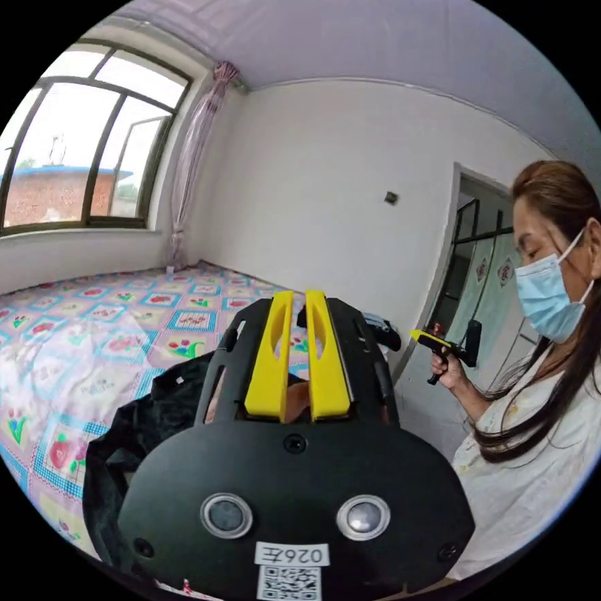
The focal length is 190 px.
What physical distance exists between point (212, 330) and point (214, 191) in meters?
1.759

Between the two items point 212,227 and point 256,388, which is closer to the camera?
point 256,388

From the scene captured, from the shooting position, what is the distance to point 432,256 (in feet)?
4.201

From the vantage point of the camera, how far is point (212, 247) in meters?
2.021

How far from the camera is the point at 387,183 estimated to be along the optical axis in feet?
4.227

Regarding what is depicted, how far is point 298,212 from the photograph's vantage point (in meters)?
1.599

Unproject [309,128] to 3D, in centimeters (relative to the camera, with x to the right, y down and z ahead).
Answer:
(7.7, -160.8, 137.6)

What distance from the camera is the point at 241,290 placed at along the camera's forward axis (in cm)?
157.3

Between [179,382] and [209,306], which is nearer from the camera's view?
[179,382]

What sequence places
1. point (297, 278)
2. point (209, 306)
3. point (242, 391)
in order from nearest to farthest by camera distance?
point (242, 391) → point (209, 306) → point (297, 278)

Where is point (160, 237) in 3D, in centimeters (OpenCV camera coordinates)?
(-139.6, -61.7, 156.6)

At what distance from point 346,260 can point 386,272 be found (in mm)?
338

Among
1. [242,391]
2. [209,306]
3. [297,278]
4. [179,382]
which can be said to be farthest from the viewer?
[297,278]

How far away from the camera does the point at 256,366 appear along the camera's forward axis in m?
0.076

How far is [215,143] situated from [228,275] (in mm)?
1507

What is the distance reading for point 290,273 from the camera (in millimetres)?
1752

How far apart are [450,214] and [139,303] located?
2261mm

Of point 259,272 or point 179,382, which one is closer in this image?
point 179,382

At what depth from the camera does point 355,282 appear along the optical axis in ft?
5.102

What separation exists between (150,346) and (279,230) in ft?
4.611

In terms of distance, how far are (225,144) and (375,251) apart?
2032 mm

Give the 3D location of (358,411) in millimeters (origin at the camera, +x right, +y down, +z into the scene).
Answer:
(21, 40, 61)

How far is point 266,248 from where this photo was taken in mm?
1786
